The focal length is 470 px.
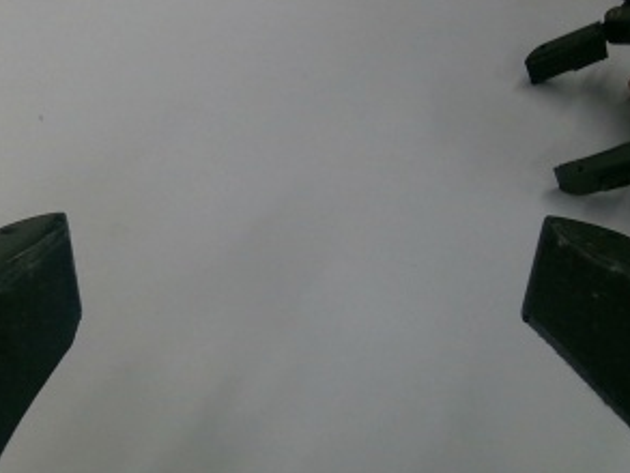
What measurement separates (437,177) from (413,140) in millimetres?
26

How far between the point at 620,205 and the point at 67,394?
0.30m

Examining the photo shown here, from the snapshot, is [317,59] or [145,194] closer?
[145,194]

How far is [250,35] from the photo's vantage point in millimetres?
290

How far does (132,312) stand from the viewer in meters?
0.20

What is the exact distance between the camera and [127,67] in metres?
0.26

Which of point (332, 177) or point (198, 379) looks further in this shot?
point (332, 177)

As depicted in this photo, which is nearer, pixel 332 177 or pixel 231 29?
pixel 332 177

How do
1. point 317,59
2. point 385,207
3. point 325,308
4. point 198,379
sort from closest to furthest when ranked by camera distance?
point 198,379 < point 325,308 < point 385,207 < point 317,59

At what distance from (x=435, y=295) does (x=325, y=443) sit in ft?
0.28

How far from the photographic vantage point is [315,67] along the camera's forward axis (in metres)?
0.28

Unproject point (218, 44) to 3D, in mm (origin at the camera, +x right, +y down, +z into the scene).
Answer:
(-60, -118, 283)

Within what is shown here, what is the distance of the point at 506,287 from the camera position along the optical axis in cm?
23.7

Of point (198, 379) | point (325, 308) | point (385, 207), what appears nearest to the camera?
point (198, 379)

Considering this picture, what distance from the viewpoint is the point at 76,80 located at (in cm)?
25.2

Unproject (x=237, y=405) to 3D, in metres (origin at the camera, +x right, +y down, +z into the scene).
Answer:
(-0.032, 0.069, 0.187)

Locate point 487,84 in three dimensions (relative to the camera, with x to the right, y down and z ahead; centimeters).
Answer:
(10.6, -9.4, 30.2)

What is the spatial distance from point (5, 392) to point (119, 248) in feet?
0.50

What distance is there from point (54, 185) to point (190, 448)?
14.0 cm

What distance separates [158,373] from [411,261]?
0.422 feet

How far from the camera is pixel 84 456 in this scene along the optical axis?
0.550 ft

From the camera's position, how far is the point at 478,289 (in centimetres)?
23.3

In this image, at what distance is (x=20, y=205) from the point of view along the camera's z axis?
0.690 feet
